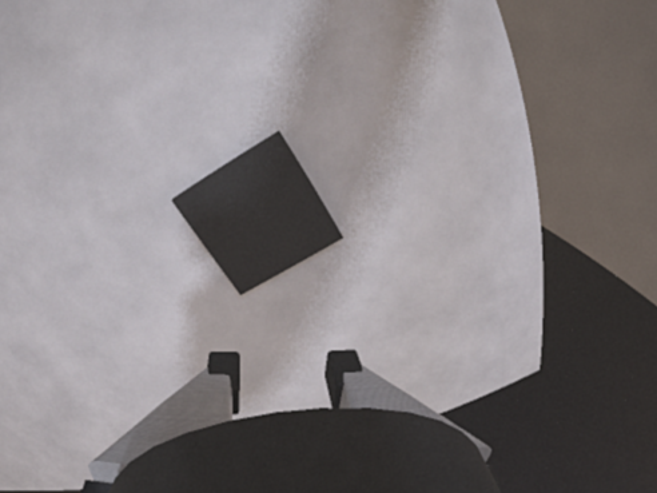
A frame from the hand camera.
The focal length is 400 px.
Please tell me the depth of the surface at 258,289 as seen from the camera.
The surface at 258,289 sits about 14.2 inches away.
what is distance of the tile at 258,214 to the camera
It's 12.8 inches away.
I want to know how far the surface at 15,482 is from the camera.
It's 17.5 inches away.
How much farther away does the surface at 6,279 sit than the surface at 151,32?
by 2.1 inches
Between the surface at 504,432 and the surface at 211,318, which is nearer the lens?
The closer one is the surface at 211,318.
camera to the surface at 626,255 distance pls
About 21.0 inches from the camera.
